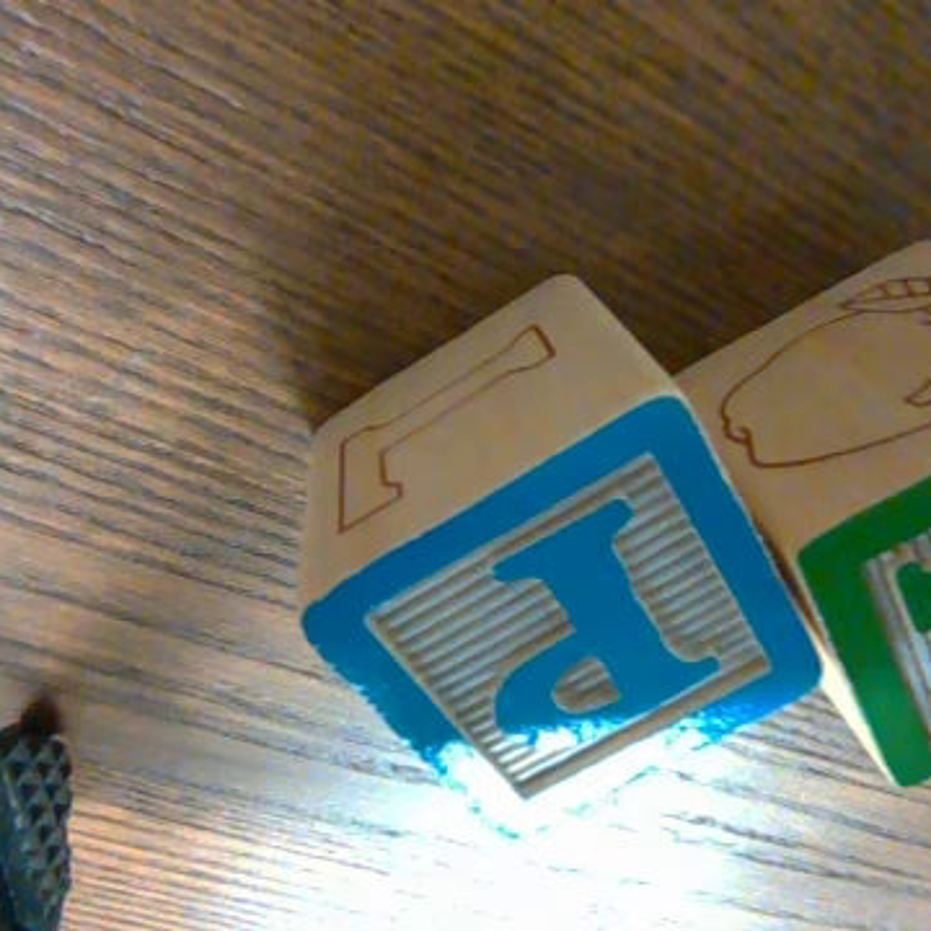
> Move the jaws to point at the blue-faced cube at (552, 609): how far each way in meters?
right 0.007; up 0.037
